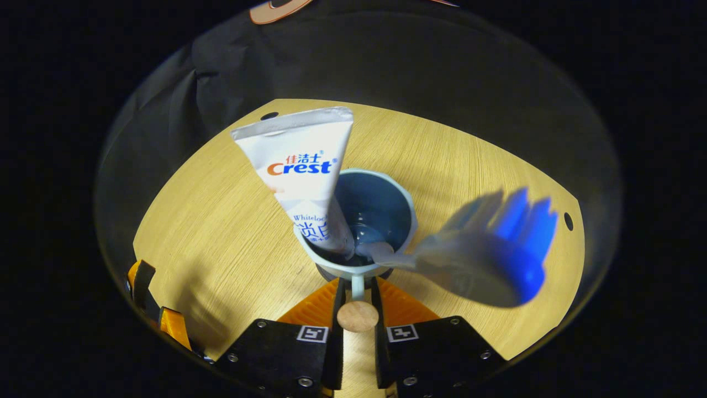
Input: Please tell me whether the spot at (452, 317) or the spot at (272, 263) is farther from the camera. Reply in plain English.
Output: Of the spot at (452, 317) and the spot at (272, 263), the one farther from the camera is the spot at (272, 263).
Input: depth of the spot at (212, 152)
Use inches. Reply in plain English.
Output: The camera sees the spot at (212, 152) at a depth of 16.8 inches.
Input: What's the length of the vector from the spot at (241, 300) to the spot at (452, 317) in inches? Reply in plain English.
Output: The vector from the spot at (241, 300) to the spot at (452, 317) has a length of 11.4 inches.
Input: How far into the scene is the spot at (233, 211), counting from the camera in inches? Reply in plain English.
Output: The distance from the camera to the spot at (233, 211) is 11.5 inches.
